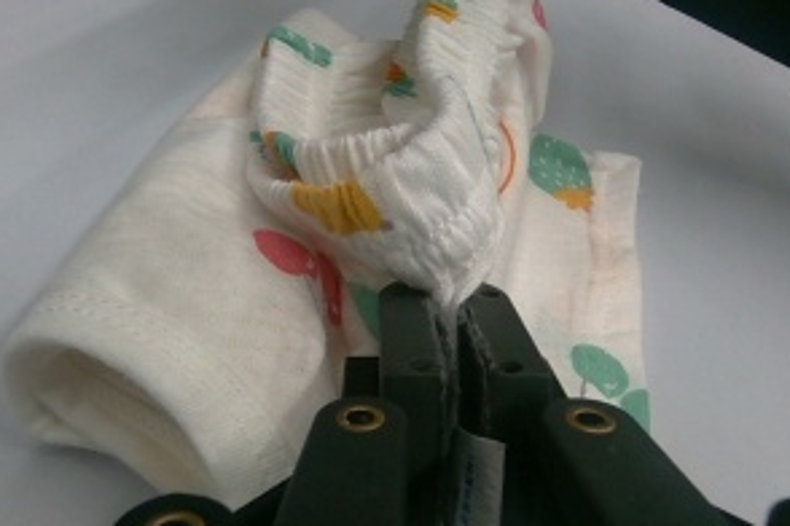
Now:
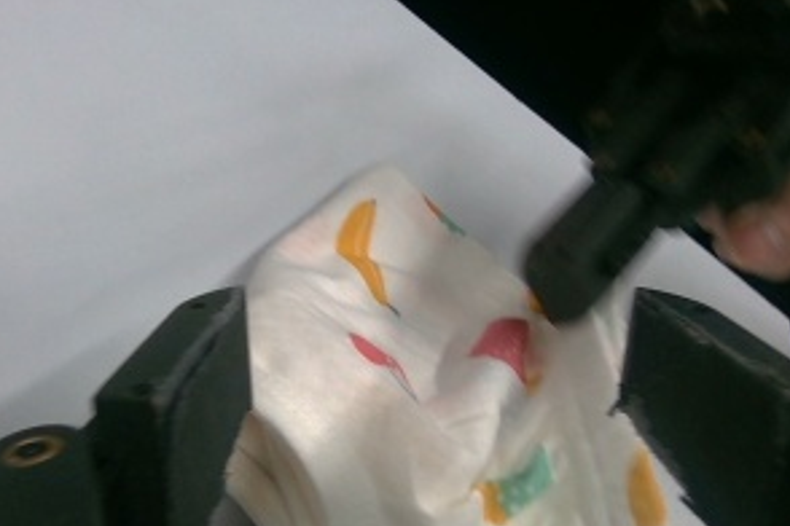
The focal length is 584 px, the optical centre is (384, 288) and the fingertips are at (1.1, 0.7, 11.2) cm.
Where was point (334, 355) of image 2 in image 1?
[227, 265]
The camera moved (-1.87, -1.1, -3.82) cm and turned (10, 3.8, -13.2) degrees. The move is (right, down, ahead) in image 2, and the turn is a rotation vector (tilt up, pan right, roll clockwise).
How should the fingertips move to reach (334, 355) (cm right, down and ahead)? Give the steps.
Same point in image 1: (227, 265)
Lens distortion: small
Corrected for the turn = (227, 265) rotated by (-10, -3.8, 13.2) degrees = (182, 326)
Shift in x = 182 - 334 = -152 px
Pixels from centre = 182 - 384 = -202 px
Depth = (focal length × move right - pixels from centre × move ahead) / shift = (584 × (-1.87) - (-202) × (-3.82)) / (-152) = (-1092.08 - 771.64) / (-152) = -1863.72 / (-152) = 12.3 cm
Right of the camera = (x - centre x) × depth / focal length = (334 - 384) × 12.3 / 584 = -1.1 cm
Down from the camera = (y - centre y) × depth / focal length = (355 - 288) × 12.3 / 584 = 1.4 cm
From the fingertips = (right, down, depth) - fingertips = (-1.1, 1.4, 12.3) - (1.1, 0.7, 11.2) = (-2.2, 0.7, 1.1) cm
Between the fingers? maybe
